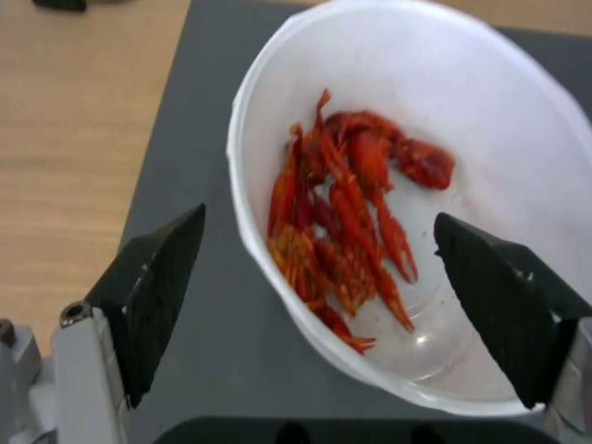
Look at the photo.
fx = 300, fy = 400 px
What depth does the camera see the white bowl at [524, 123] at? 232 mm
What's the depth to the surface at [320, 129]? 269 mm
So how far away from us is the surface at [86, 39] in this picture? 359 mm
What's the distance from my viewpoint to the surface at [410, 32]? 257 mm
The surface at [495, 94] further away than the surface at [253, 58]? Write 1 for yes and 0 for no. 0
